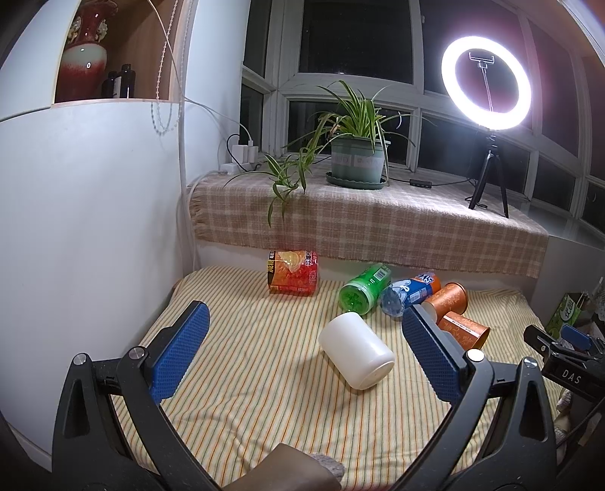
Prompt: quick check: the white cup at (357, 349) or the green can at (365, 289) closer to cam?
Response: The white cup

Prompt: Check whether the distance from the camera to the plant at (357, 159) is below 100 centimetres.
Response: Yes

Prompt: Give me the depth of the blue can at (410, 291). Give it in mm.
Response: Roughly 385 millimetres

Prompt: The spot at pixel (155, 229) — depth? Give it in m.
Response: Roughly 0.418 metres

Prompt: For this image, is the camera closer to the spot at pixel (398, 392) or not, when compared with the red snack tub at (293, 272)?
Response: Yes

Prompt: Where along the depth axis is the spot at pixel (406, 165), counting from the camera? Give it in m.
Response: Roughly 1.103 metres

